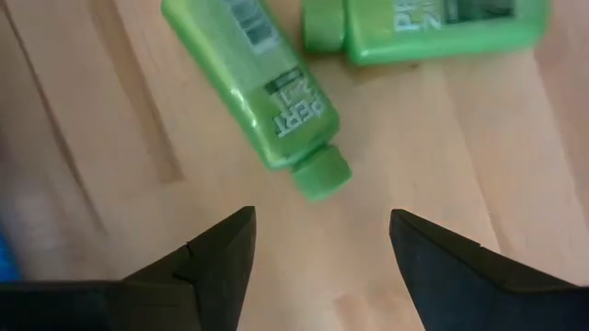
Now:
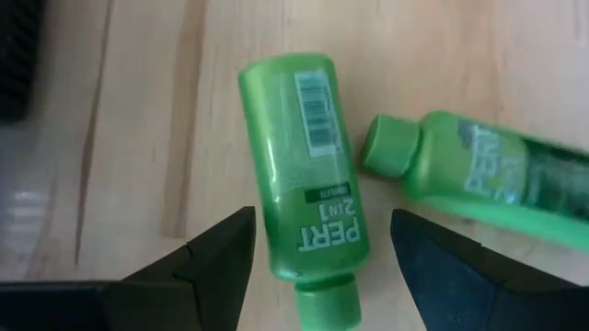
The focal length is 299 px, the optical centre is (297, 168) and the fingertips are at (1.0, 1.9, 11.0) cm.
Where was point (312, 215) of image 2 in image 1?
[278, 103]
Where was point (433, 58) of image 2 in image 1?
out of view
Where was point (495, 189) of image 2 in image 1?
[421, 20]
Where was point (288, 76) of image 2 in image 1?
out of view
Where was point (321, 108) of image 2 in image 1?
[248, 7]
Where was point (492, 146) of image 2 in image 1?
out of view
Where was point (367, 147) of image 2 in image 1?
[304, 31]
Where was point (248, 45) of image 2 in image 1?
out of view
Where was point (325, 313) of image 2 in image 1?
[319, 179]
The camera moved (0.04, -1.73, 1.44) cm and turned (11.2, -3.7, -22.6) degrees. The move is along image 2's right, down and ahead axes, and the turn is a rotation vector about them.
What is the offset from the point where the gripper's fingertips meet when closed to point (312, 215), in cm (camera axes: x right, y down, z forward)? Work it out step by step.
In image 1: (278, 103)
Lens distortion: small
With the camera's turn undone = (278, 103) rotated by (-11.2, 3.7, 22.6) degrees = (312, 162)
Parallax in y = 162 − 215 = -53 px
Pixels from centre = 162 − 168 = -6 px
Depth = (focal length × move down − pixels from centre × move ahead) / parallax = (299 × (-1.73) − (-6) × 1.44) / (-53) = (-517.27 − (-8.64)) / (-53) = -508.63 / (-53) = 9.6 cm
Right of the camera = (x − centre x) × depth / focal length = (312 − 297) × 9.6 / 299 = 0.5 cm
Down from the camera = (y − centre y) × depth / focal length = (215 − 168) × 9.6 / 299 = 1.5 cm
From the fingertips = (right, down, depth) − fingertips = (0.5, 1.5, 9.6) − (1.0, 1.9, 11.0) = (-0.5, -0.4, -1.4) cm
Would the fingertips close on that exact spot? yes
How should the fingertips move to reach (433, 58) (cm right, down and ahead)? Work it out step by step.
In image 1: out of view, so can't triangulate
Depth by eye ≈ 13.4 cm
Right of the camera = (x − centre x) × depth / focal length = (433 − 297) × 13.4 / 299 = 6.1 cm
Down from the camera = (y − centre y) × depth / focal length = (58 − 168) × 13.4 / 299 = -4.9 cm
From the fingertips = (right, down, depth) − fingertips = (6.1, -4.9, 13.4) − (1.0, 1.9, 11.0) = (5.1, -6.8, 2.4) cm
Would the fingertips close on that exact spot? no
